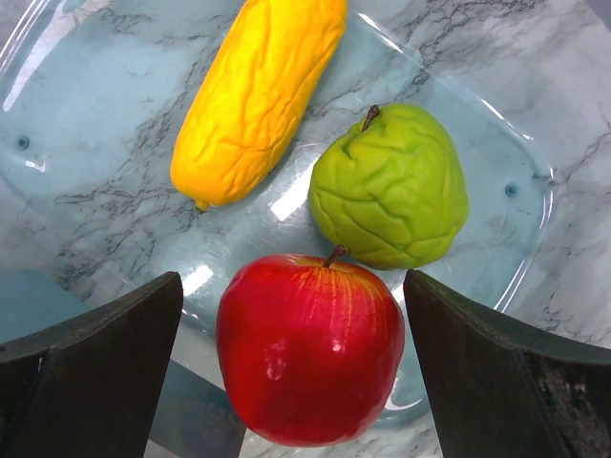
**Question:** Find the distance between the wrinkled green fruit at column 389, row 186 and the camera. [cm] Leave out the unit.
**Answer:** 13.7

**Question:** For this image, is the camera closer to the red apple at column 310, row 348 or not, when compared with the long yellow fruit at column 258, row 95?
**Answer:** yes

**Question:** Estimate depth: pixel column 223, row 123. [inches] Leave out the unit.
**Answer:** 6.1

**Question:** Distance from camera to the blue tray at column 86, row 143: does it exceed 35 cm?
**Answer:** no

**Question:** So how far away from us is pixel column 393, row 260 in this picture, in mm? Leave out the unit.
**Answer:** 155

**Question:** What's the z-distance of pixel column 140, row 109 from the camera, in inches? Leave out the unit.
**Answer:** 8.0

